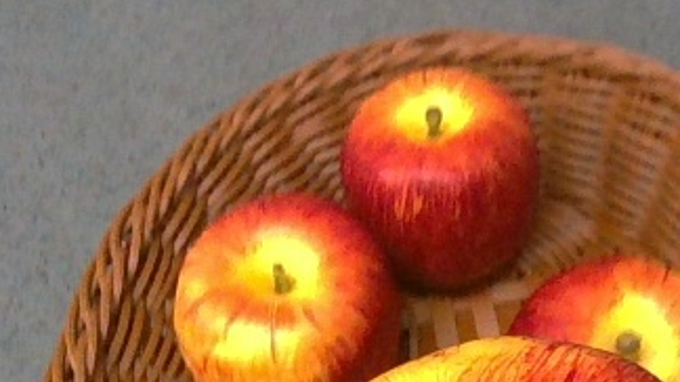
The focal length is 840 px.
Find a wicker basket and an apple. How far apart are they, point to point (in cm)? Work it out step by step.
Wicker basket: at (657, 168), depth ≈ 30.5 cm
Apple: at (439, 158), depth ≈ 26.6 cm
Offset across the image ≈ 7.9 cm
Depth offset = 30.5 − 26.6 = 3.9 cm
Total distance = √(offset across the image² + depth offset²) = √(7.9² + 3.9²) = 8.8 cm
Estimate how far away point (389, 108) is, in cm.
28.2
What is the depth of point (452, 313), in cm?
30.4
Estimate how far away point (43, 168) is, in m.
0.393
